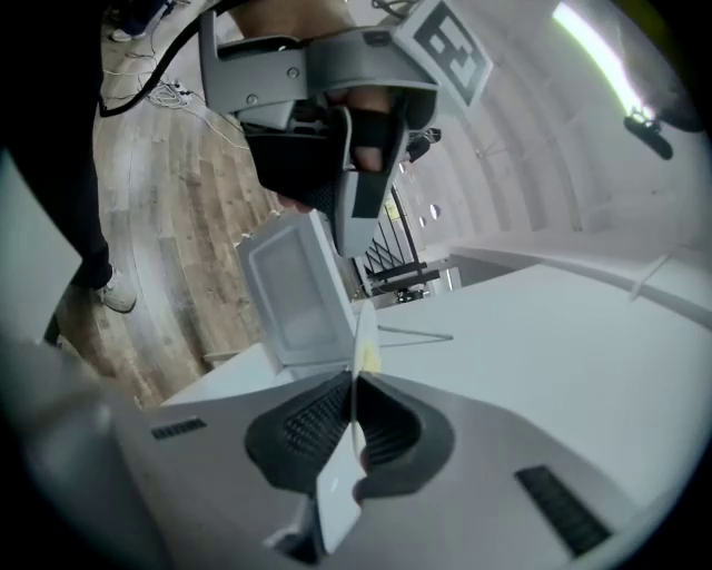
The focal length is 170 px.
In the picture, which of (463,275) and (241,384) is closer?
(241,384)

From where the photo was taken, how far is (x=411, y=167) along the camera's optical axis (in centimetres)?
479.9

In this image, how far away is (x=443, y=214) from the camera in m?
4.783

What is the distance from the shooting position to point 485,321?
80.2 centimetres

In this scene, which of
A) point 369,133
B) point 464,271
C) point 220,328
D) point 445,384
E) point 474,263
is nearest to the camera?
point 369,133

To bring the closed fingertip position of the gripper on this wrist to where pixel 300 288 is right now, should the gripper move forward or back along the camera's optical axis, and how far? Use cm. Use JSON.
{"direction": "forward", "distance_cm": 24.2}

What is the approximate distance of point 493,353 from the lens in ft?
1.864

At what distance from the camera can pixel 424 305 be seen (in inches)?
52.94

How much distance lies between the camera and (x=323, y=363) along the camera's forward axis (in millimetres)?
360

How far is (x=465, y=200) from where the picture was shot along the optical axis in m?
4.068

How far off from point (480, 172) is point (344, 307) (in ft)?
17.830

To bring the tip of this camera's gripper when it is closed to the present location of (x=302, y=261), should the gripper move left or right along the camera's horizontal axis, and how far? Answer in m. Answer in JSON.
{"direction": "left", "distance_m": 0.106}

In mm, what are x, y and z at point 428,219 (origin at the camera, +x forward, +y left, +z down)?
(5186, -2417, -2263)

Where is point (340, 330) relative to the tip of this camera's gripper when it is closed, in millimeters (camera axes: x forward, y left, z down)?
(227, 26, 34)

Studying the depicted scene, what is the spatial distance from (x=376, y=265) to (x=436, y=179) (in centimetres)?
383.6

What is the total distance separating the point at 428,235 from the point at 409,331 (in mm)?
5443

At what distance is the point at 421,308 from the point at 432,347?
0.558m

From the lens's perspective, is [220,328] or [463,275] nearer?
[220,328]

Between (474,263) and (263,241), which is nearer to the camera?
(263,241)

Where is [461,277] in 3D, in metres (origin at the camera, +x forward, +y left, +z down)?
(4.299, -2.936, -0.263)

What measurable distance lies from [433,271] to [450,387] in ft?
7.304

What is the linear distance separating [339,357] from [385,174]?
0.341 meters

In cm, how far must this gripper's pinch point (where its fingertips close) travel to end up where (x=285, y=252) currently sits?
30.4

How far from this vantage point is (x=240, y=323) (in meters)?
0.732

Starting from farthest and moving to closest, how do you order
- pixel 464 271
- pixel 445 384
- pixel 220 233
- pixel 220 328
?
pixel 464 271, pixel 220 233, pixel 220 328, pixel 445 384

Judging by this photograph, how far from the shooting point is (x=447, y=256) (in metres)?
4.408

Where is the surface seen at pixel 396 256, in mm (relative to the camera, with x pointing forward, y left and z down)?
(3168, -765, -588)
